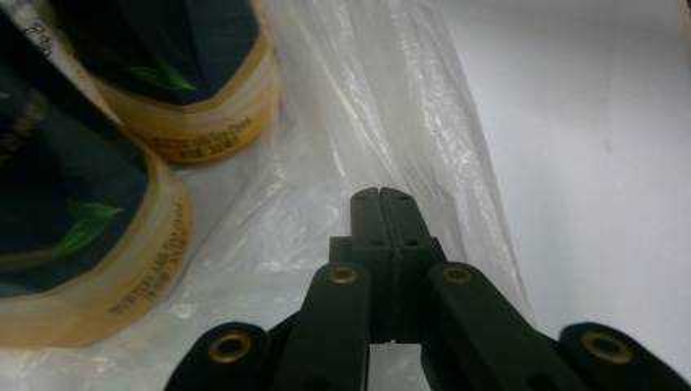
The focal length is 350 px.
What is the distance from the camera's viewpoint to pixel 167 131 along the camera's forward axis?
10.2cm

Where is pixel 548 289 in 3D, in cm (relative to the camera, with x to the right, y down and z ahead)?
(6.3, 2.9, 10.9)

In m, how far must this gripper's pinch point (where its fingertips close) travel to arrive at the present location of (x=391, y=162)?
0.02

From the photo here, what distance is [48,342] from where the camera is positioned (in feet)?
0.27

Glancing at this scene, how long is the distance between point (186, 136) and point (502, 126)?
11.3 cm

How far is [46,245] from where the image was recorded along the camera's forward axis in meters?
0.06

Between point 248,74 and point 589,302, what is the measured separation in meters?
0.12

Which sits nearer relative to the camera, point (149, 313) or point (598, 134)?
point (149, 313)

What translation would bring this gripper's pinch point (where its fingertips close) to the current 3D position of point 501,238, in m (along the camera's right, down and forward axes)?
(0.034, 0.006, -0.013)

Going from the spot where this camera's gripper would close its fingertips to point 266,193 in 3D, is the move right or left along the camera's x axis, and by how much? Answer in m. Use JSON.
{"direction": "left", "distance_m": 0.033}

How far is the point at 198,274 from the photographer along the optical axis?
0.318 feet

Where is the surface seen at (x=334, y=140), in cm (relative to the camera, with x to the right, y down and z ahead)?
(-0.3, -1.7, 11.4)

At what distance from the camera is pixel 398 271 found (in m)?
0.08

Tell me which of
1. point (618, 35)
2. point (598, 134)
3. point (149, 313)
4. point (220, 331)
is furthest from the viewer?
point (618, 35)

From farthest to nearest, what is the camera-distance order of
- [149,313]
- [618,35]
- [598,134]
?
[618,35] > [598,134] > [149,313]

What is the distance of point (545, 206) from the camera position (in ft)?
0.40

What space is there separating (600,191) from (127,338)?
0.502 ft

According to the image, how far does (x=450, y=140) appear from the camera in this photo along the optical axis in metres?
0.12

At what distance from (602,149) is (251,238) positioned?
0.13m

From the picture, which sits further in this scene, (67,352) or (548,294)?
(548,294)

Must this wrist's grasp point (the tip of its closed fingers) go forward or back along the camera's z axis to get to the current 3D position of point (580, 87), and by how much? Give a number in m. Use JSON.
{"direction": "forward", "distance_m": 0.035}

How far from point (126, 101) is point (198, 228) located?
0.137ft

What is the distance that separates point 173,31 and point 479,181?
0.09 m

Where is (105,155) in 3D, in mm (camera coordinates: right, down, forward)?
(-48, -8, 71)

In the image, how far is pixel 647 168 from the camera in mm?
131

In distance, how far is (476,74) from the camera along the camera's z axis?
147mm

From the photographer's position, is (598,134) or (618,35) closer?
(598,134)
